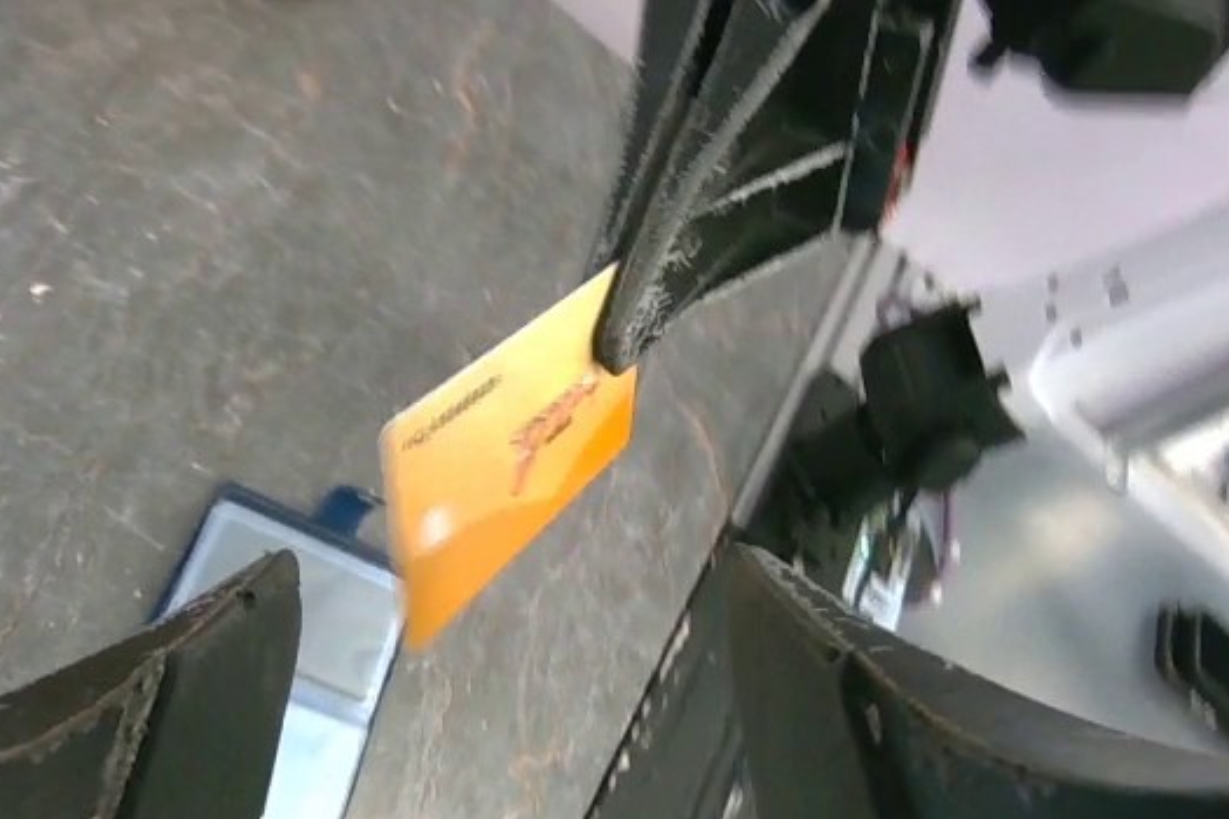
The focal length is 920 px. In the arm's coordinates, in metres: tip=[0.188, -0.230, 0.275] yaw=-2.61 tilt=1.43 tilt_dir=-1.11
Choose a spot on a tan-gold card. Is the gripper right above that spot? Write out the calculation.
Tan-gold card: at (509, 452)
Where the gripper would land: (440, 637)
Gap right in the image ≈ 0.006 m
Gap up in the image ≈ 0.032 m
Image right, in the arm's axes = (cos(yaw), sin(yaw)) = (cos(-2.61), sin(-2.61)) = (-0.862, -0.507)
Image up, in the arm's axes = (-sin(yaw), cos(yaw)) = (0.507, -0.862)
Move = gap right × image right + gap up × image up = 0.006 × (-0.862, -0.507) + 0.032 × (0.507, -0.862) = (0.011, -0.031) m
New position = tip + move = (0.188, -0.230) + (0.011, -0.031) = (0.199, -0.261) m
Distance to move = √(0.011² + (-0.031)²) = 0.033 m
Lined up (within 0.02 m)? 0.033 ≥ 0.02, so no
